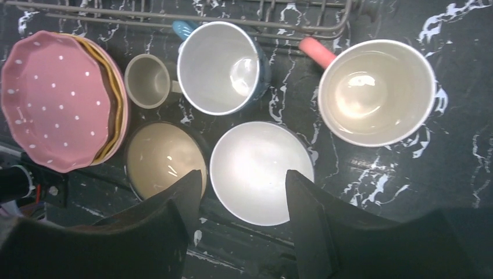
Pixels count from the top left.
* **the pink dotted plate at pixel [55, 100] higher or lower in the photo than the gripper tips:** higher
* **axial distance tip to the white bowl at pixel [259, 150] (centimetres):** 8
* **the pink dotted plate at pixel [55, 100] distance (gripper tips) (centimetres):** 36
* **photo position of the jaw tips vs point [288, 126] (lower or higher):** lower
